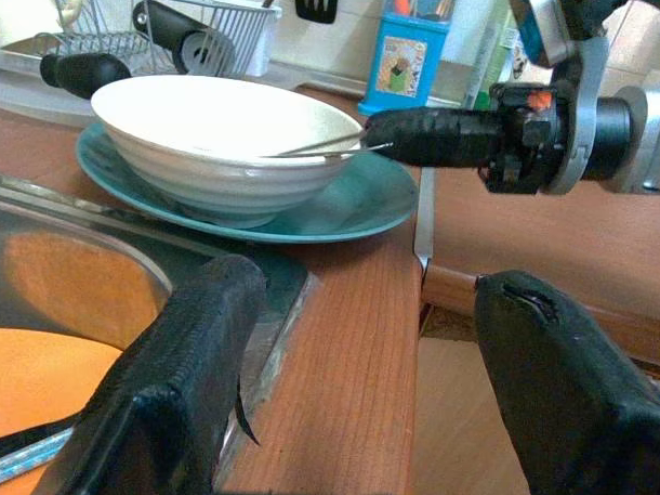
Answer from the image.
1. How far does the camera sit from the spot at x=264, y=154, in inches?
approx. 13.3 in
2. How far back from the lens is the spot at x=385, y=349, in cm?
approx. 22.8 cm
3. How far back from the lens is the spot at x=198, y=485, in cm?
approx. 6.6 cm
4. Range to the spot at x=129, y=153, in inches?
approx. 8.8 in
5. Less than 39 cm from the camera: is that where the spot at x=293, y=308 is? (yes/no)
yes
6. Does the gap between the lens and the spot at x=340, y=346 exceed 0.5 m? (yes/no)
no
